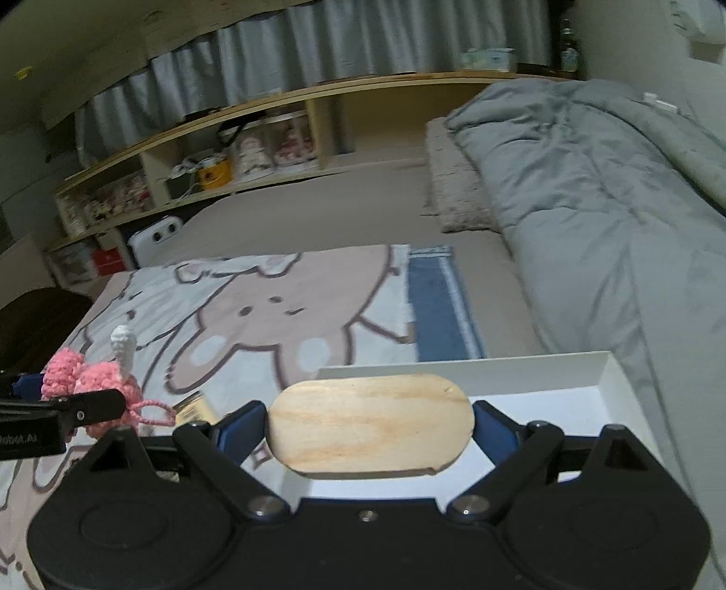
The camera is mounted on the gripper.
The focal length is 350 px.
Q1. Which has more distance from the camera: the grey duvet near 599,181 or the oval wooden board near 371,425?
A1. That's the grey duvet.

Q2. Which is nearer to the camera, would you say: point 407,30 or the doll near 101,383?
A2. The doll near 101,383.

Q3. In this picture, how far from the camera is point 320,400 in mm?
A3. Estimated at 127 millimeters.

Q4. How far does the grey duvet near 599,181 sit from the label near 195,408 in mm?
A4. Roughly 693 millimeters.

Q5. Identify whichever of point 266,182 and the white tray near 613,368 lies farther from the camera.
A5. Point 266,182 lies farther out.

